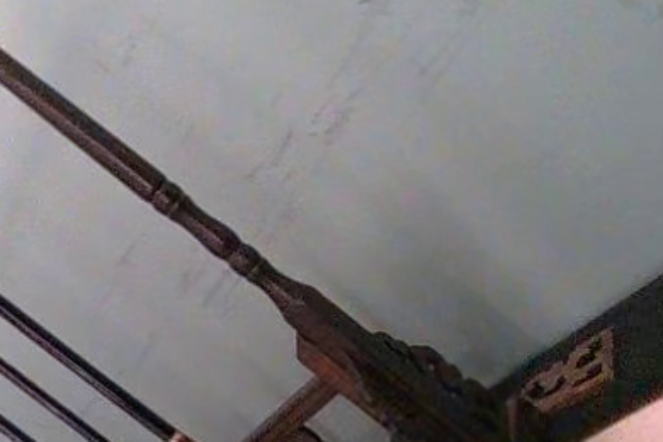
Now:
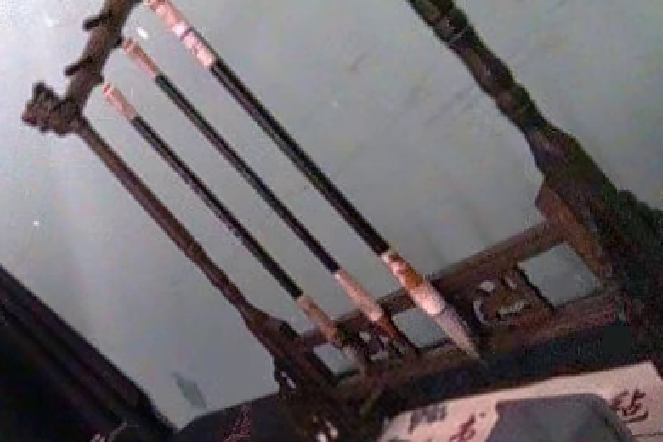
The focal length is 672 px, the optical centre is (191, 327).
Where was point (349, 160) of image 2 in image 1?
[145, 350]
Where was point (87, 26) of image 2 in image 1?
out of view
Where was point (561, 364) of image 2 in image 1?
out of view
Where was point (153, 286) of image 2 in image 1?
out of view
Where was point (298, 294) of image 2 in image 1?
out of view
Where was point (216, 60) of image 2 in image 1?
out of view
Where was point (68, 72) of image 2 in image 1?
out of view
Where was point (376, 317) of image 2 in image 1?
out of view
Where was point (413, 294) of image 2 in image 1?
out of view
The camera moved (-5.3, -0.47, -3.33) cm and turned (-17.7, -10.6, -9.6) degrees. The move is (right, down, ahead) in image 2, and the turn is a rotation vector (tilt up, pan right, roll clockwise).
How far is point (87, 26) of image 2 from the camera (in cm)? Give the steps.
In image 1: out of view, so can't triangulate
Estimated depth: about 37.7 cm
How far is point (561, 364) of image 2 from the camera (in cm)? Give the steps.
In image 1: out of view, so can't triangulate
Estimated depth: about 40.4 cm
